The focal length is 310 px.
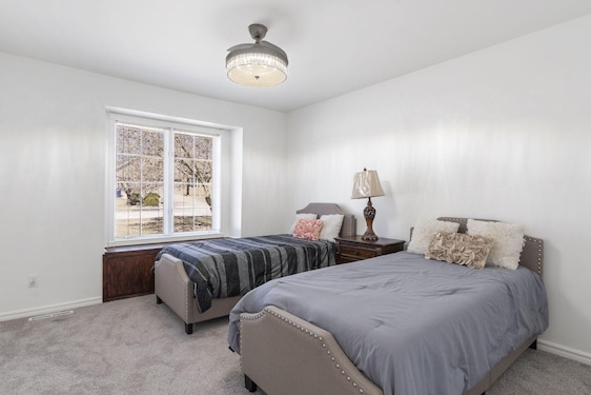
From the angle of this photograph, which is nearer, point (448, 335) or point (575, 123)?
point (448, 335)

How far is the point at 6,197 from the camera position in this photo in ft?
9.54

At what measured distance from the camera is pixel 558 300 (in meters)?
2.53

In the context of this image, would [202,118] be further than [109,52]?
Yes

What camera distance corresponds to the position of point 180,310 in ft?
9.07

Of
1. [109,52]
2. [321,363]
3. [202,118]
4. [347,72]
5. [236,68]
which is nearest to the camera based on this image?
[321,363]

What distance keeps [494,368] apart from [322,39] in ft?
8.81

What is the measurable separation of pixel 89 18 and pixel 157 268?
2.36 meters

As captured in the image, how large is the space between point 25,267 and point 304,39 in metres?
3.43

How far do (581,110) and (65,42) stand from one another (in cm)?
426

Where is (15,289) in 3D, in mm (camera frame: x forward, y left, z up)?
(2946, 2727, -889)

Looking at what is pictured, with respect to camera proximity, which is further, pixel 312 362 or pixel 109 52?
pixel 109 52

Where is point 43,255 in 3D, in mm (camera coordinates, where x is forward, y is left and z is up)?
(3095, 2566, -588)

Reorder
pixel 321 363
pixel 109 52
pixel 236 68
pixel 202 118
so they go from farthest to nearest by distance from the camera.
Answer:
pixel 202 118, pixel 109 52, pixel 236 68, pixel 321 363

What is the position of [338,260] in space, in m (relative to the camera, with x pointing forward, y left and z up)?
(3.71, -0.49, -0.74)

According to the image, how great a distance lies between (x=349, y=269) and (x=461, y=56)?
7.63ft

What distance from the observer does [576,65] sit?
96.5 inches

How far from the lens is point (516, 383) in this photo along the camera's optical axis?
82.5 inches

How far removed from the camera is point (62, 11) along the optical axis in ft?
7.42

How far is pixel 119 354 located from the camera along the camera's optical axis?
233 cm

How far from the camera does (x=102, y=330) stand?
2722 mm

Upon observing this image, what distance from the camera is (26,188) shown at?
3.01 metres

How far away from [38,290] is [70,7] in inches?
104
